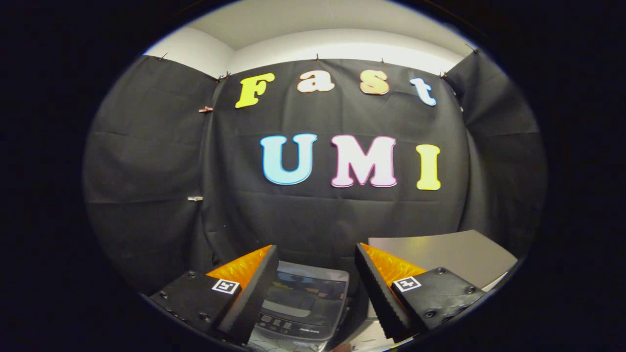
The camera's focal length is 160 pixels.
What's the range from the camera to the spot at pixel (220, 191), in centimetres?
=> 91.9 centimetres
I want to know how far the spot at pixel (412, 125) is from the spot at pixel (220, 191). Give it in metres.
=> 1.299 metres
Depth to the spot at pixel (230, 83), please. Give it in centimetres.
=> 94.8 centimetres
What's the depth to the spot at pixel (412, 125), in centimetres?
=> 78.9 centimetres
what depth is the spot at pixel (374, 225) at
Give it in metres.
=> 0.814 metres
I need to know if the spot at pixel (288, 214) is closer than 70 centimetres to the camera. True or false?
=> false
